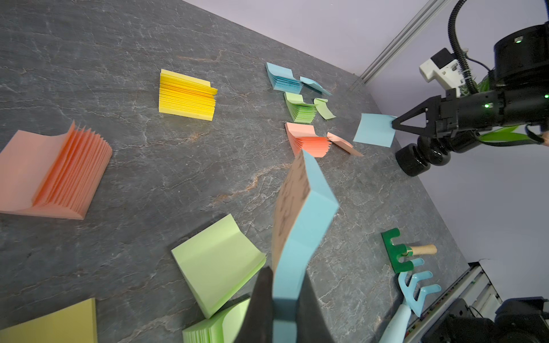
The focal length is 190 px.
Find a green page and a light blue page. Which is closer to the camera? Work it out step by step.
Green page: pixel (218, 259), depth: about 21.7 cm
Light blue page: pixel (376, 131), depth: about 40.1 cm
Compare the depths: 21.7 < 40.1
Answer: green page
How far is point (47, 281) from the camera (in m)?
0.16
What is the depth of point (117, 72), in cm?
27.9
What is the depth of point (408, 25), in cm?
68.3
